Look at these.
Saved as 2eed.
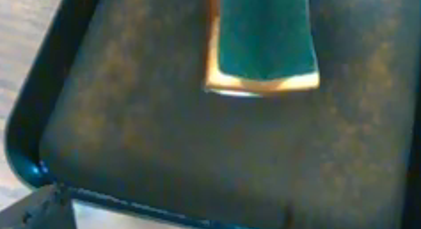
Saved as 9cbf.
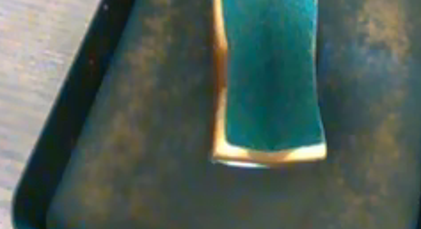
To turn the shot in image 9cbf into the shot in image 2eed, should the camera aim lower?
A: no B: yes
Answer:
B
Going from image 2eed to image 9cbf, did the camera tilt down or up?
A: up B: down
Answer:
A
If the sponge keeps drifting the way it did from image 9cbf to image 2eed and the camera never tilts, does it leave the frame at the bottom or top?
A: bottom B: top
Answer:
B
